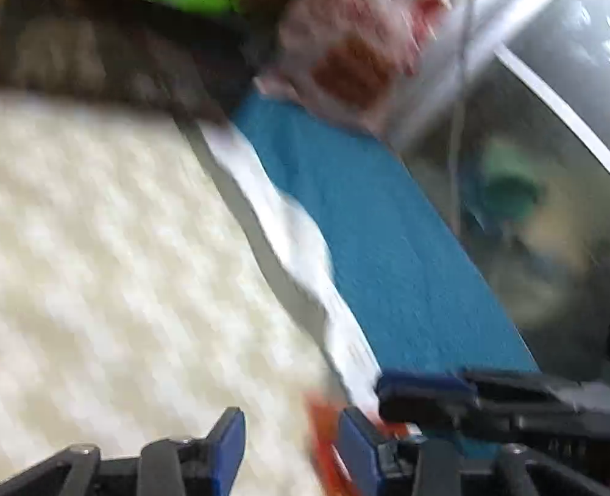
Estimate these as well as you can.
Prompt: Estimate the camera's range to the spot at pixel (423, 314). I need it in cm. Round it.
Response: 33 cm.

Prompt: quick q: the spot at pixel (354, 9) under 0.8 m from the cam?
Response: Yes.

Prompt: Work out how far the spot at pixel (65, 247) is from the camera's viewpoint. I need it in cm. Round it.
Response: 17 cm.

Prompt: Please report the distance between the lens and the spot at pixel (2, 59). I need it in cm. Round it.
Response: 20 cm.

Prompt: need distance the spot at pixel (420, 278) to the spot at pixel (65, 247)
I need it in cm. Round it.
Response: 28 cm.

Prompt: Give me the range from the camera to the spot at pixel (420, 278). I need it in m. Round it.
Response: 0.37 m.

